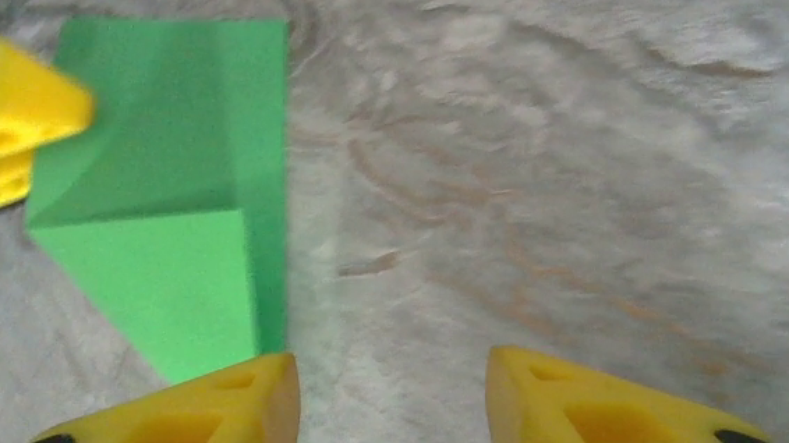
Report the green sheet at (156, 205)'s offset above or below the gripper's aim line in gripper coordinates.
2.7 centimetres down
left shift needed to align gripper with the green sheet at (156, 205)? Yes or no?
yes
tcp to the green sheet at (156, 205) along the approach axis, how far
about 11.0 centimetres
